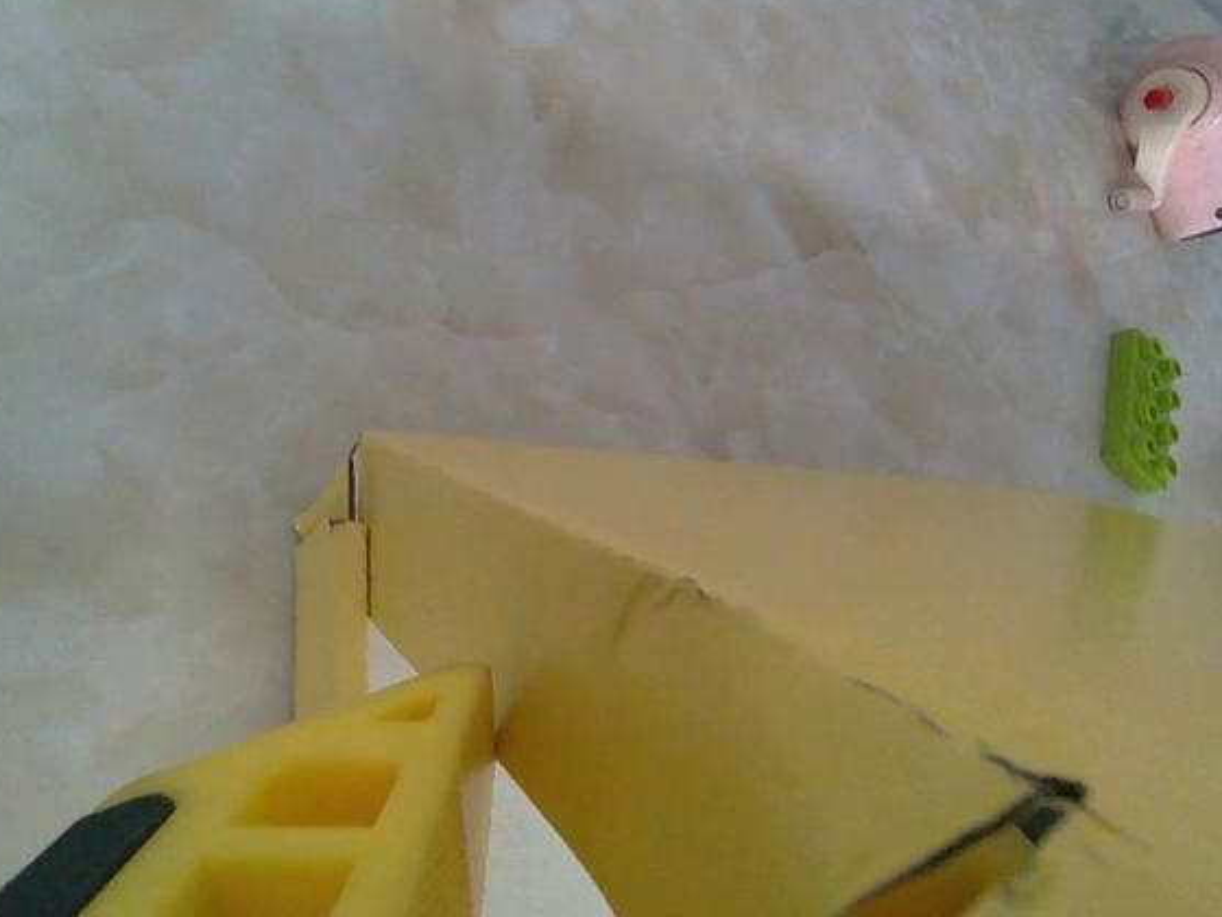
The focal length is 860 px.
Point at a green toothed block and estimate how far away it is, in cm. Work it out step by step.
Location: (1142, 398)
Endpoints: (1138, 490), (1145, 335)
Apparent size = √((1145 − 1138)² + (490 − 335)²) = 155 px
Real size ≈ 6.6 cm
Distance from the camera = focal length × real size ÷ apparent size = 860 × 6.6 ÷ 155 = 36.6 cm
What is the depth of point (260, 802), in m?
0.067
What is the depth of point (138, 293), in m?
0.161
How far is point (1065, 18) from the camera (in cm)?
40.5
